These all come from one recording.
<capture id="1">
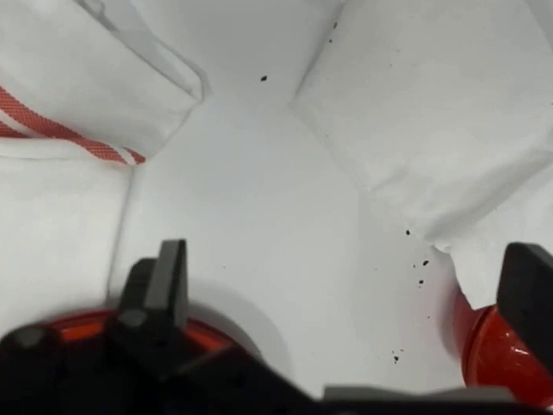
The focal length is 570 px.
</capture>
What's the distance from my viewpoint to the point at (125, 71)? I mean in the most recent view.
~30.3 cm
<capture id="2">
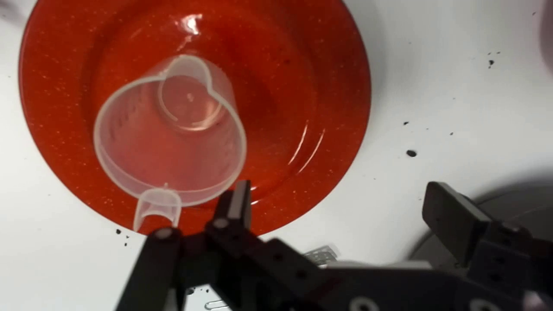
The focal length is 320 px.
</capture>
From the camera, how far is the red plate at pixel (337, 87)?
~24.7 cm
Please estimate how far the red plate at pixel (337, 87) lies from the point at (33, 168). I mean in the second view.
~27.4 cm
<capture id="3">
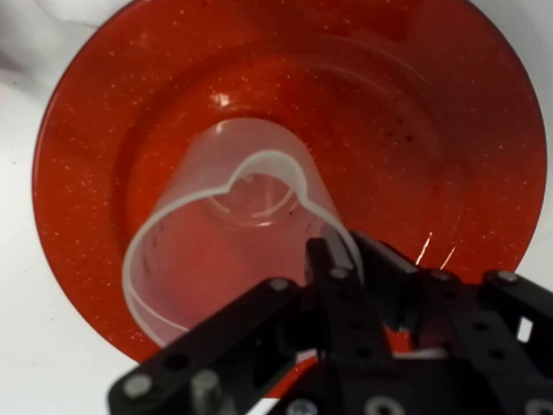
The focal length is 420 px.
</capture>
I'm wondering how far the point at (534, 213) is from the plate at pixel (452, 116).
~6.9 cm
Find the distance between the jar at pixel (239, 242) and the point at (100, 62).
~11.1 cm
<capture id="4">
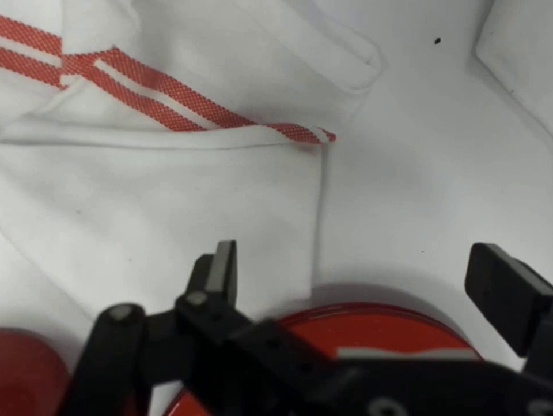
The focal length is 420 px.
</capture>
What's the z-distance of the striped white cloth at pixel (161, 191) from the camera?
~22.3 cm
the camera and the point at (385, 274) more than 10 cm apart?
yes
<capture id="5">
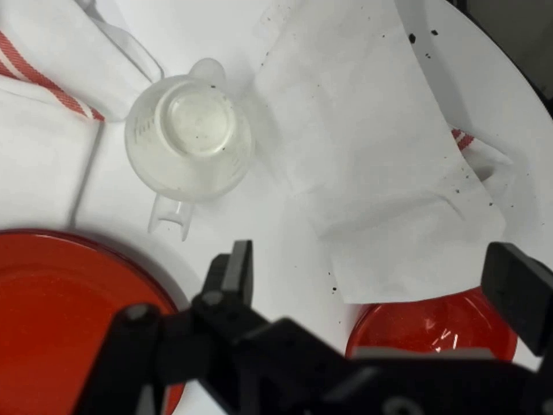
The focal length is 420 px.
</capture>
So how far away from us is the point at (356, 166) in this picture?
~36.4 cm
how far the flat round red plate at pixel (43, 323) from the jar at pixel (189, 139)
~24.2 cm
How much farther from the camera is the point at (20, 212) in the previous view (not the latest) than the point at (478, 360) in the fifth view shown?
11.4 cm
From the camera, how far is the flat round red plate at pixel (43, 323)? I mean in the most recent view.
~39.3 cm
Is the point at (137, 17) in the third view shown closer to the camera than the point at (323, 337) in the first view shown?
yes
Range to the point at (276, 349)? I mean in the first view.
~45.0 cm
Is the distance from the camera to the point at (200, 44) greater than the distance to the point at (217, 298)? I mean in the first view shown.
no
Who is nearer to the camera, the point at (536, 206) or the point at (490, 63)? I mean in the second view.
the point at (490, 63)
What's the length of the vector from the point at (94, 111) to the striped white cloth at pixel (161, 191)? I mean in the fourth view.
~5.1 cm
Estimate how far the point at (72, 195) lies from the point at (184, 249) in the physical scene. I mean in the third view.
~6.3 cm
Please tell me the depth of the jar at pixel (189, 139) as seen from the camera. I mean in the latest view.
~28.8 cm
